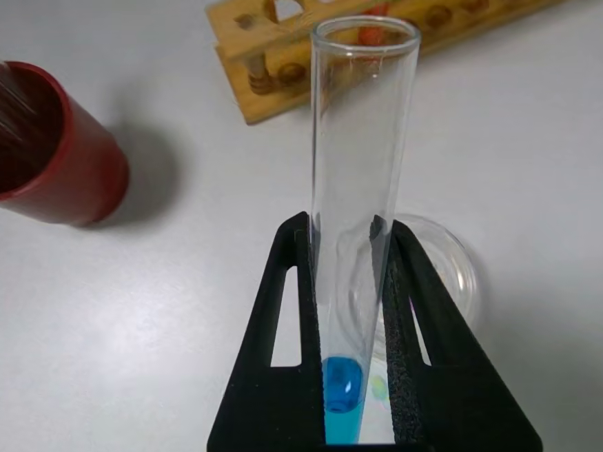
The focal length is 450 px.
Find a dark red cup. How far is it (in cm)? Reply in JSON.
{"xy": [51, 176], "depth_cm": 24.3}
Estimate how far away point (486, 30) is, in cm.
34.0
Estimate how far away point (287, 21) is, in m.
0.253
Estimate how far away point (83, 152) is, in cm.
25.8
